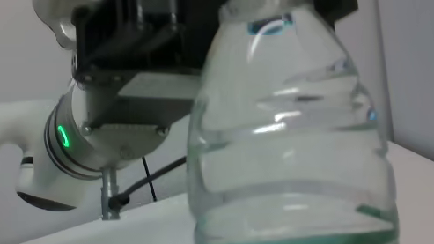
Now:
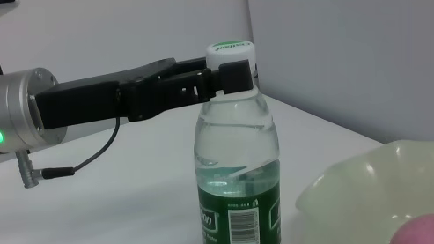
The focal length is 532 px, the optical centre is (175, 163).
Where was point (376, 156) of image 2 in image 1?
out of view
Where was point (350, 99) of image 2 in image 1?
out of view
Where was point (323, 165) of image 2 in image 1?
out of view
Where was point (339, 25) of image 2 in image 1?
out of view
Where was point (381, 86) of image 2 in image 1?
out of view
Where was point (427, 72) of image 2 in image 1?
out of view
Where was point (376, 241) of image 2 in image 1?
out of view
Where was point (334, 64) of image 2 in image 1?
out of view
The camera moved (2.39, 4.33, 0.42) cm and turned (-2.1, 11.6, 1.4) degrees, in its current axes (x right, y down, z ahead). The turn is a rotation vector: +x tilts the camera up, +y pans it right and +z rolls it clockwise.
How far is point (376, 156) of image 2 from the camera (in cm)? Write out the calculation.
In image 1: out of view, so can't triangulate
Depth ~ 46.2 cm
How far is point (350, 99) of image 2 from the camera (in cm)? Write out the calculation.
In image 1: out of view, so can't triangulate
Depth ~ 66.2 cm
